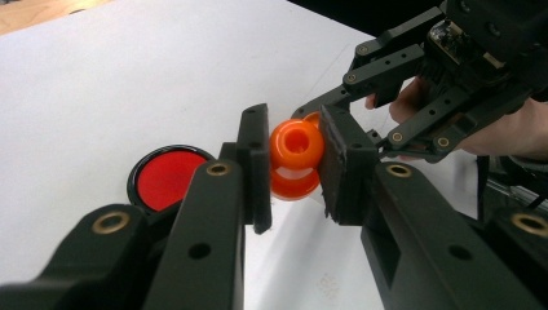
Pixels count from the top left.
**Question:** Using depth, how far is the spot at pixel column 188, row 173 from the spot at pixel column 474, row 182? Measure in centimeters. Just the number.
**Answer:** 28

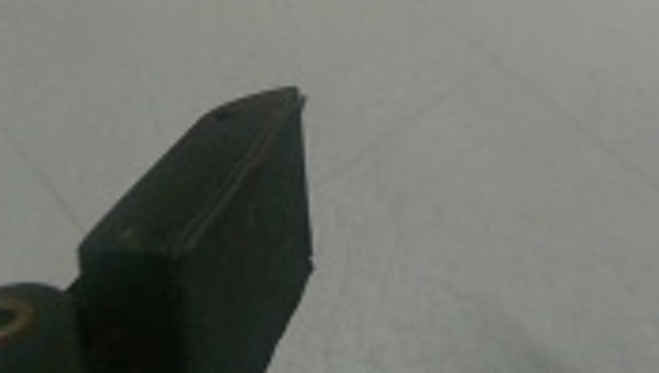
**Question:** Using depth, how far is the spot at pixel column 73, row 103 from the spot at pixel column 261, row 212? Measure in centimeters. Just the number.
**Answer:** 12

